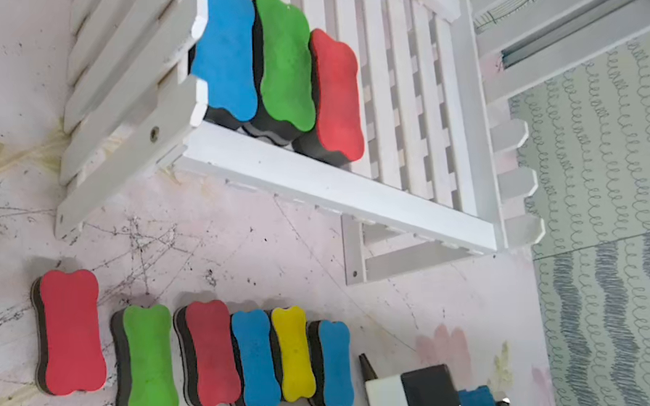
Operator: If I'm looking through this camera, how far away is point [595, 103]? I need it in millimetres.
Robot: Approx. 900 millimetres
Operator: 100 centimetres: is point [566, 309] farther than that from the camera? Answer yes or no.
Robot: No
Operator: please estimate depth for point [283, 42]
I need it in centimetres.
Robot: Approx. 27.0 centimetres
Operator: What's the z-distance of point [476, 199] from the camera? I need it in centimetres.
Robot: Approx. 42.1 centimetres
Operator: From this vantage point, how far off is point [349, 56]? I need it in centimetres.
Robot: Approx. 31.2 centimetres
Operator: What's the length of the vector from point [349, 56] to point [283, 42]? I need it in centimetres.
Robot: Approx. 5.4 centimetres
